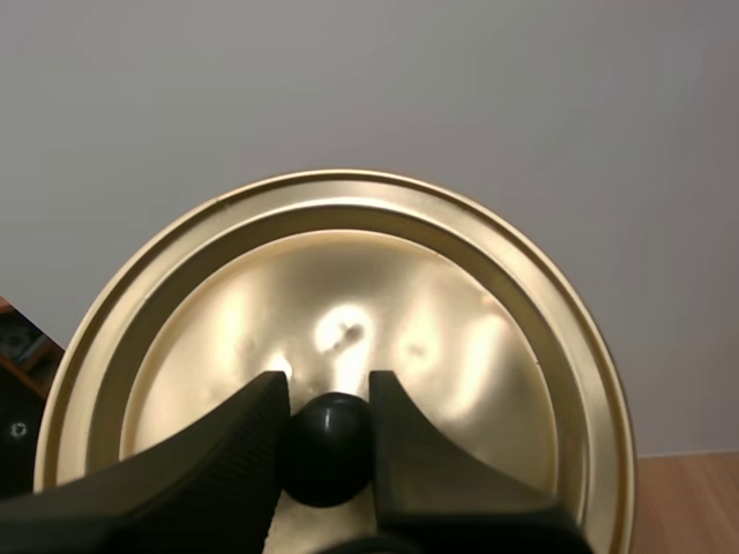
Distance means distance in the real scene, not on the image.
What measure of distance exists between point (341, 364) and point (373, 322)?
0.057 ft

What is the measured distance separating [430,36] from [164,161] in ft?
0.727

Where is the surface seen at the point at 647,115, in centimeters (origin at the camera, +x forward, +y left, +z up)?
(27.2, -16.5, 9.8)

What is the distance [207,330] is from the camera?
15.4cm

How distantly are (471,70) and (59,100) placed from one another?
307 mm

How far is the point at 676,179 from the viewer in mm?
291

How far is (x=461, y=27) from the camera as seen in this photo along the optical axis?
0.263m

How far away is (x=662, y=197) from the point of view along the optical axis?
11.78 inches

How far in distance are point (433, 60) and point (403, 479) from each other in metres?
0.268

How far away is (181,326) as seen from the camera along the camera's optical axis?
155 millimetres

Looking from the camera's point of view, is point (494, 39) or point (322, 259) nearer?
point (322, 259)

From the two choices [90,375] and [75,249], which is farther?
[75,249]

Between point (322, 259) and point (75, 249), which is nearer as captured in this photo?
point (322, 259)

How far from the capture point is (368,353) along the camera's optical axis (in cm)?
14.9

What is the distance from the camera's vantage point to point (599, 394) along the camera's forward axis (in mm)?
134

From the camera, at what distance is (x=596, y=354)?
137mm

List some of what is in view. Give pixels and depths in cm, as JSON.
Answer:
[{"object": "round golden metal lid", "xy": [348, 290], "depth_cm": 15.5}]

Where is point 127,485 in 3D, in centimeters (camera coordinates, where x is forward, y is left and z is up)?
(6.4, 3.6, -3.0)
